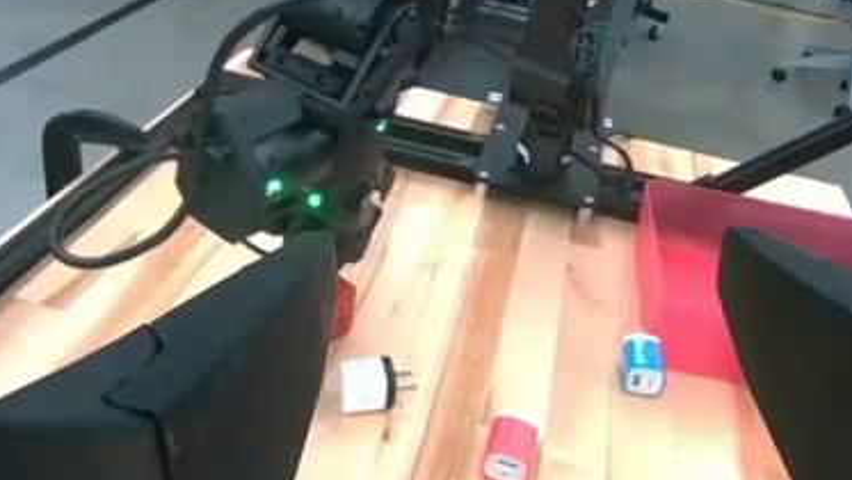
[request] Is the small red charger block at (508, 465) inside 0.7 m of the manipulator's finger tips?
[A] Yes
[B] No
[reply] A
